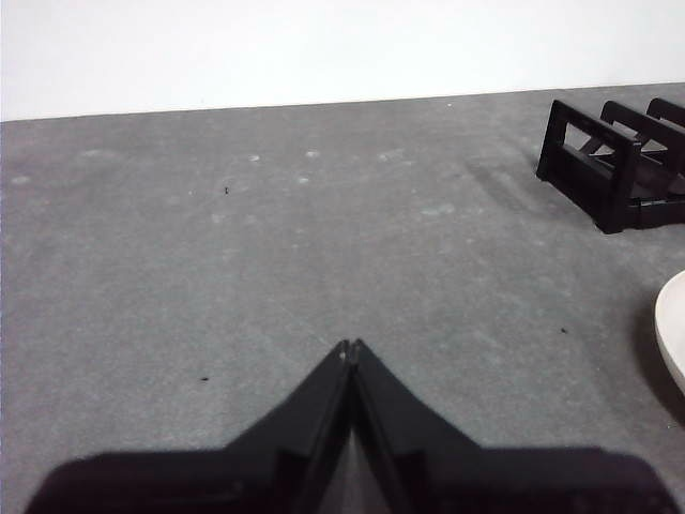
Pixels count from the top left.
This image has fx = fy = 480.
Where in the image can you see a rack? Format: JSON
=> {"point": [611, 170]}
